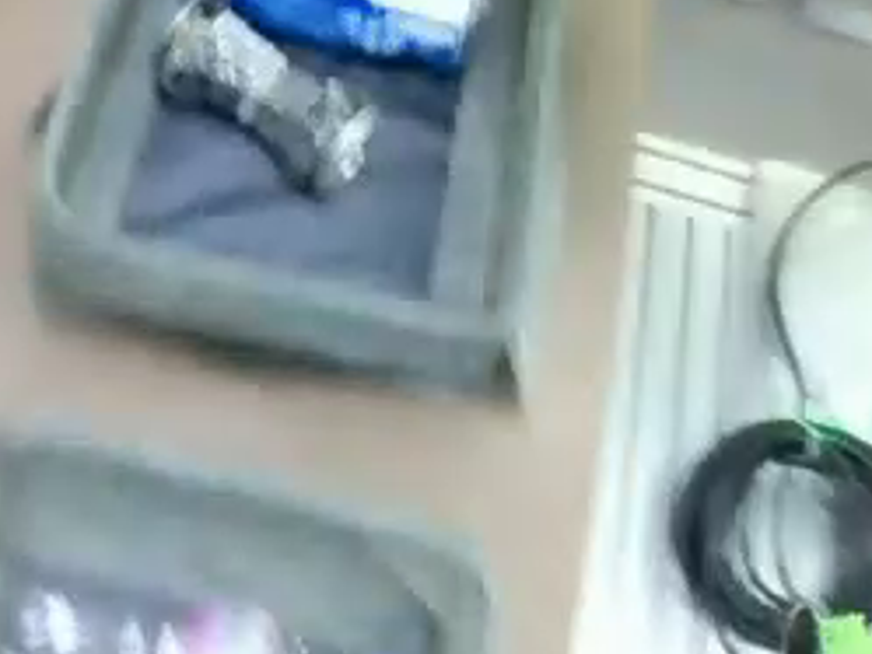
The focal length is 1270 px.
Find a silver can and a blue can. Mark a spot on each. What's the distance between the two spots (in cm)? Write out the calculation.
Silver can: pixel (267, 92), depth ≈ 62.4 cm
Blue can: pixel (355, 1), depth ≈ 64.9 cm
Gap across the image ≈ 6.9 cm
Depth gap = 64.9 − 62.4 = 2.5 cm
Total distance = √(gap across the image² + depth gap²) = √(6.9² + 2.5²) = 7.3 cm
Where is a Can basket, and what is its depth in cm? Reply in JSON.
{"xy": [478, 155], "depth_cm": 67.3}
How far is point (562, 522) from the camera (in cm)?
60.3
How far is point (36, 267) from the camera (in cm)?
55.5
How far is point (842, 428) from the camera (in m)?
0.787
